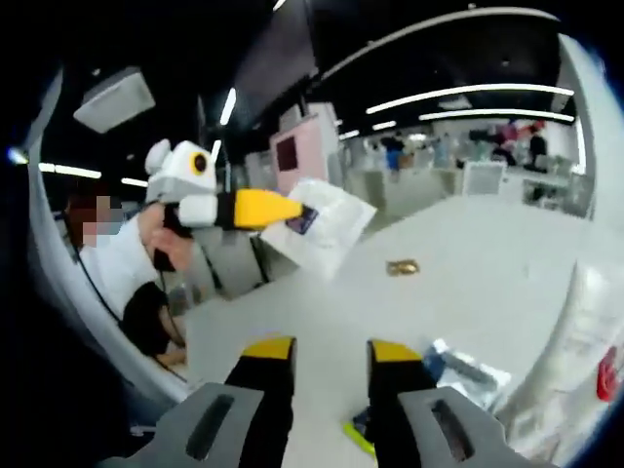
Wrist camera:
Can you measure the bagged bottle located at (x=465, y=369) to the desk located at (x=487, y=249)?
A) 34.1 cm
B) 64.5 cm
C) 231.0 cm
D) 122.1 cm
A
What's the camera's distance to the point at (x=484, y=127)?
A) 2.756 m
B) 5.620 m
A
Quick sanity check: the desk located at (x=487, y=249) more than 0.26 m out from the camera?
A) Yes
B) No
A
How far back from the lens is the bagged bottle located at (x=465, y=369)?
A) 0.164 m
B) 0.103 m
A
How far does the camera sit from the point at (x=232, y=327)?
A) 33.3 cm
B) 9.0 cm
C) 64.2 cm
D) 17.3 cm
A
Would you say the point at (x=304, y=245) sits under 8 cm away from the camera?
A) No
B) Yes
A
